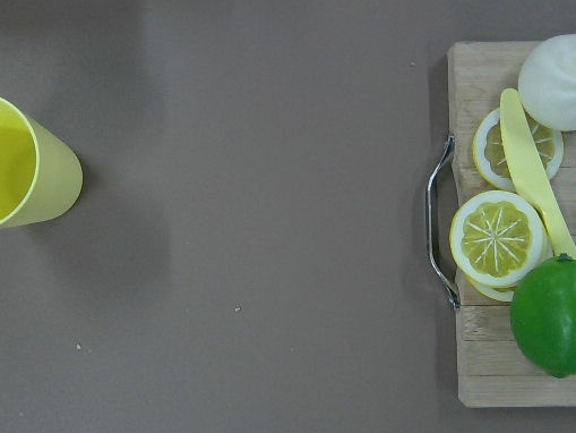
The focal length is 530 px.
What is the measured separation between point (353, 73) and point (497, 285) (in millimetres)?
170

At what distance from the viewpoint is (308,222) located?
0.359 m

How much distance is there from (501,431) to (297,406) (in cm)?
13.7

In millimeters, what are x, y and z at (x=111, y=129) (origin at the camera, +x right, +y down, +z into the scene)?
(-122, -60, 366)

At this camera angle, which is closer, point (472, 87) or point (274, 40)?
point (472, 87)

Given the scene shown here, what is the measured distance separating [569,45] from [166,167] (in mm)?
267

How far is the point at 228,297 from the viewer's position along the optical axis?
1.173 ft

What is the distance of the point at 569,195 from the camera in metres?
0.341

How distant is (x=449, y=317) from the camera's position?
13.89 inches

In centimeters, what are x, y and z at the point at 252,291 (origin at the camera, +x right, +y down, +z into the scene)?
(-2.4, 5.1, 35.7)

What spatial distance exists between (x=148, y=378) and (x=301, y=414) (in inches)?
4.13

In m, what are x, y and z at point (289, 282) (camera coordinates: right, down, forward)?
(0.001, 0.045, 0.357)

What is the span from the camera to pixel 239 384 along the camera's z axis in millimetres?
354

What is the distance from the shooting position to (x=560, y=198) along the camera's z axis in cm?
34.1

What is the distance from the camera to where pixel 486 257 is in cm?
32.4

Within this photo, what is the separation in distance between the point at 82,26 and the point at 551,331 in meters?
0.362

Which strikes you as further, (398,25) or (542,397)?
(398,25)

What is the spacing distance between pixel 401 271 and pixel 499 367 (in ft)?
0.283

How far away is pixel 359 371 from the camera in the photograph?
0.352m

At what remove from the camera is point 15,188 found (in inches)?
14.19
